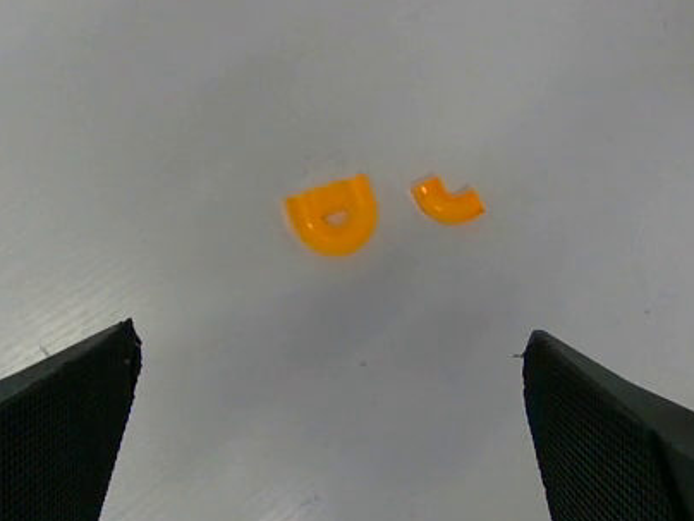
Query: Let me know how far beyond the spot at x=572, y=367 the spot at x=402, y=372 sits along the viewing direction. Report lengths in cm. Don't use digits.
Result: Twenty-six centimetres.
Query: What distance is the spot at x=473, y=208 from the camera at (cm)? Don't use digits.
Result: Thirty-nine centimetres.
Query: Q: distance between the spot at x=569, y=61 and the spot at x=572, y=367 (cm)? Don't use digits.
Result: Thirty-five centimetres.
Query: Depth estimate for the spot at x=572, y=277, please. Report lengths in cm. Don't use digits.
Result: Forty-one centimetres.
Query: how far is it the spot at x=402, y=372 to the spot at x=473, y=208
Report lengths in cm. Don't use digits.
Result: Ten centimetres.
